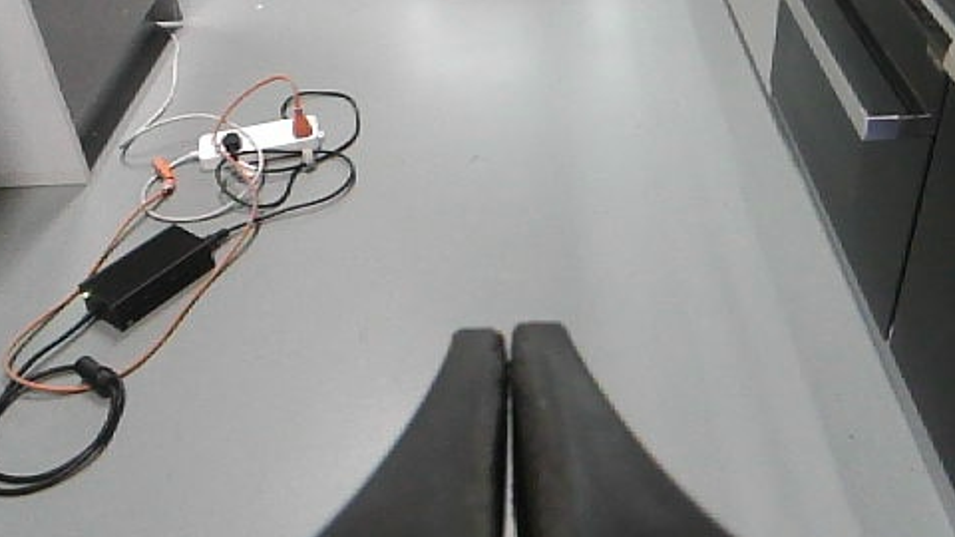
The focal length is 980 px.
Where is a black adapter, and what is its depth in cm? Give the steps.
Position in the image: (174, 257)
Opposite edges: (90, 313), (221, 231)
Span in pixels = sqrt((221 - 90)^2 + (313 - 231)^2) = 155 px
Real span ≈ 22.7 cm
Depth = focal length * real span / span in pixels = 980 * 22.7 / 155 = 143.5 cm
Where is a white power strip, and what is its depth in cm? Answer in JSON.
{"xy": [275, 136], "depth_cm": 178.7}
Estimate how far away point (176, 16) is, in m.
2.25
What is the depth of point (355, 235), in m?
1.58
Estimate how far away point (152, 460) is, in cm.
122.8
